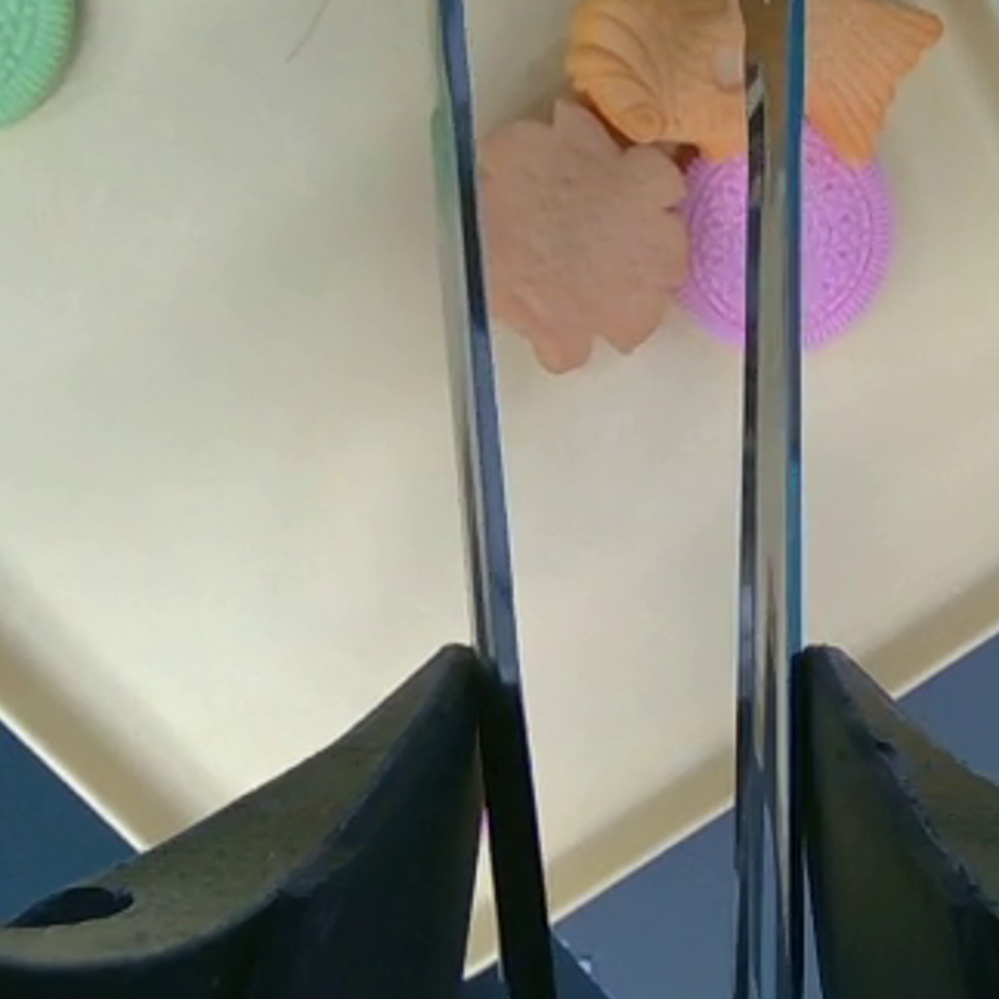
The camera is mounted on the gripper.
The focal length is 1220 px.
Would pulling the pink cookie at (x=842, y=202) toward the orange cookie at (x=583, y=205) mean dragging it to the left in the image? yes
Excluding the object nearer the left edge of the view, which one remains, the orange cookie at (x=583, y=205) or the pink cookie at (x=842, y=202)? the pink cookie
